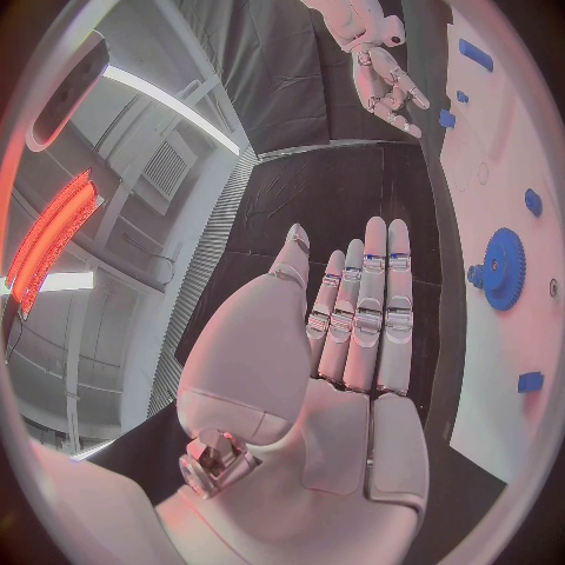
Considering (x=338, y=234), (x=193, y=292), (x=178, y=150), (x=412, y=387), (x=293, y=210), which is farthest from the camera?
(x=178, y=150)

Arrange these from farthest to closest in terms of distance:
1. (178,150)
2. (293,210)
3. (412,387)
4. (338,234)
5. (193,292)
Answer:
(178,150) → (193,292) → (293,210) → (338,234) → (412,387)

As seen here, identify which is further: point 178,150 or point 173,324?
point 178,150

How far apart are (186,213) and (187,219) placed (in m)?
0.123

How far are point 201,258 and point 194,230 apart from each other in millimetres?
479

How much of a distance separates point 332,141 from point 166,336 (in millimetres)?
1987

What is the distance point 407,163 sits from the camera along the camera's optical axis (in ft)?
2.291

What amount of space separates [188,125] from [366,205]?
8.334ft

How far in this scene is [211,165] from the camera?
1.998 metres

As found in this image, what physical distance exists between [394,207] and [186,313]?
5.177 ft

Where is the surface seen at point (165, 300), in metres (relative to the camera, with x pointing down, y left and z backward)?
(0.133, 1.294, -1.444)

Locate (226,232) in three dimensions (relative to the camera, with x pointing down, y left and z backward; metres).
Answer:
(-0.356, 0.487, -1.255)

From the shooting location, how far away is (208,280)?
1157mm

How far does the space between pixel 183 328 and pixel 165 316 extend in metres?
0.433

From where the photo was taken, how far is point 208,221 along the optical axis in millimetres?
1475

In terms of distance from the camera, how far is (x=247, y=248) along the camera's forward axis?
1.058 meters

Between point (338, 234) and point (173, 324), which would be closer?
point (338, 234)

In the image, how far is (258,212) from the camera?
1126 millimetres

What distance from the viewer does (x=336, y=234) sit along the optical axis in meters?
0.788

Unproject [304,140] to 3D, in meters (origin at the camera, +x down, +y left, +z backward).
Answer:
(-0.941, -0.158, -1.087)

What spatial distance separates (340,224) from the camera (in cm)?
79.2

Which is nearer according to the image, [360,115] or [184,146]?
[360,115]

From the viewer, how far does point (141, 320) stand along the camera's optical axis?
1.545 meters
